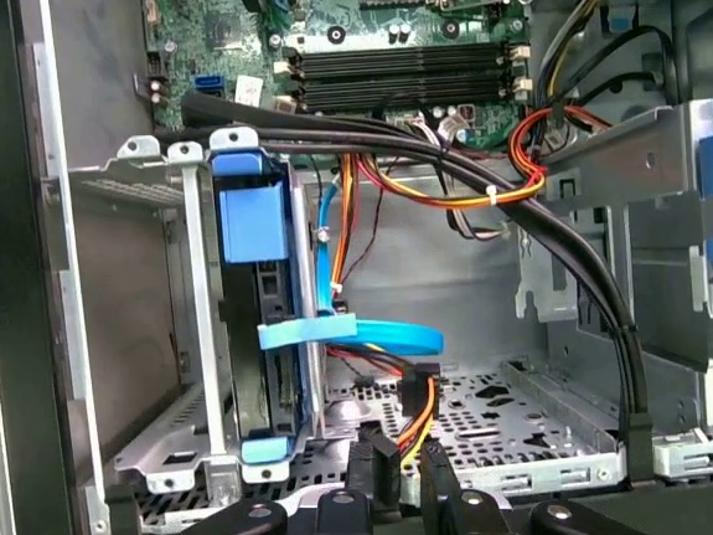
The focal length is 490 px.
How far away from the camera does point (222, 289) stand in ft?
0.612

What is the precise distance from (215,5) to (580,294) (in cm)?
30.2

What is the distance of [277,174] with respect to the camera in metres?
0.189

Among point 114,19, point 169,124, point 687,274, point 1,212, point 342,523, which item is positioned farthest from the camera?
point 169,124

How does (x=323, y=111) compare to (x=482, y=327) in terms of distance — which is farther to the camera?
(x=482, y=327)

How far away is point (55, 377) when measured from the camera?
0.164 meters

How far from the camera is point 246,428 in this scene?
0.605 ft

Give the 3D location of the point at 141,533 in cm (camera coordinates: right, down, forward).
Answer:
(-7.6, 9.4, 17.3)

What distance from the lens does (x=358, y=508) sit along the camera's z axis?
10.6 cm

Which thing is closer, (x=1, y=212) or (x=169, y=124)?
(x=1, y=212)

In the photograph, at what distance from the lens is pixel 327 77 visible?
0.310m

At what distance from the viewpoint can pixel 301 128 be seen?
0.249m

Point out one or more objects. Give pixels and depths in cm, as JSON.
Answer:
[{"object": "disk", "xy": [261, 327], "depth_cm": 17.3}]

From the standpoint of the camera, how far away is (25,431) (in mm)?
163

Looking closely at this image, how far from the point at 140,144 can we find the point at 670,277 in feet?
0.715

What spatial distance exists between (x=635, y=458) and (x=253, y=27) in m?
0.312

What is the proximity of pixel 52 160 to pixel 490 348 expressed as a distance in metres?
0.281

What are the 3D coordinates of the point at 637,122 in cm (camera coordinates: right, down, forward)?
(12.0, -6.2, 20.4)
